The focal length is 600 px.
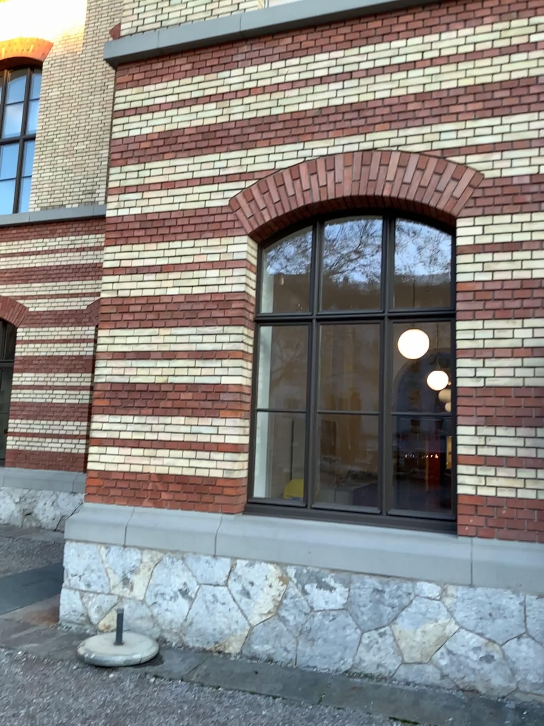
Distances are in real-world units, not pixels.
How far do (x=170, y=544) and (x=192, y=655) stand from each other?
2.89 ft

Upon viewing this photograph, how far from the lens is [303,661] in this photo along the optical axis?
4.29m

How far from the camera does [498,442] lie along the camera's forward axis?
4.25 metres

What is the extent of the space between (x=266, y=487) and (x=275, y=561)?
64 centimetres

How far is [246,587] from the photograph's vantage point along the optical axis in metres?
4.59

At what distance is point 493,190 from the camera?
4500 mm

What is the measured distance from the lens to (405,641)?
13.5 feet

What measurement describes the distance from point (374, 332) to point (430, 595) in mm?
2035

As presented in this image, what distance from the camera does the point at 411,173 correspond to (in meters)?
4.74

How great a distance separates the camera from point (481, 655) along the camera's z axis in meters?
4.00

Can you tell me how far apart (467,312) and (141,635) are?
3.46 metres

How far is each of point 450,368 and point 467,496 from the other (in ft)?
3.09

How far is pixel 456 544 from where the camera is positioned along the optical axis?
4184mm

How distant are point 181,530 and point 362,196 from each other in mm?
3076

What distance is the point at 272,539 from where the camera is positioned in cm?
461

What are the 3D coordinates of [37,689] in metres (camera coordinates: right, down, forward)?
(-1.45, 2.07, 3.72)

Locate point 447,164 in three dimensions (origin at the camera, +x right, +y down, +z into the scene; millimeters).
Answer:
(1375, -1481, 4664)

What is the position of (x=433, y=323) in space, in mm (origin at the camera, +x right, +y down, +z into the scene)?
(1284, -251, 4734)
